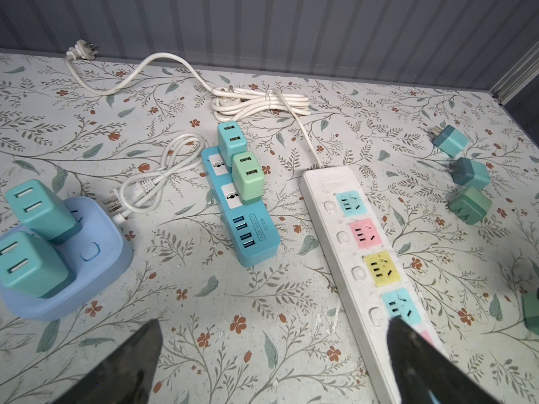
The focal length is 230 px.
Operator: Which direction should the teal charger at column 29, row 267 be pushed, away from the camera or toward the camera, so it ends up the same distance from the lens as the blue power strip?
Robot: Away from the camera.
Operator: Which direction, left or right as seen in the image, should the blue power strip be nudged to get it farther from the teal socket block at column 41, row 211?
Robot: Right.
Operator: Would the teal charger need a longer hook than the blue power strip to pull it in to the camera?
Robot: No.
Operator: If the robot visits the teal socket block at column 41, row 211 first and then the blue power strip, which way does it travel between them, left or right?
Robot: Right.
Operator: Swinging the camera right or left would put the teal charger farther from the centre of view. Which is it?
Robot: Right.
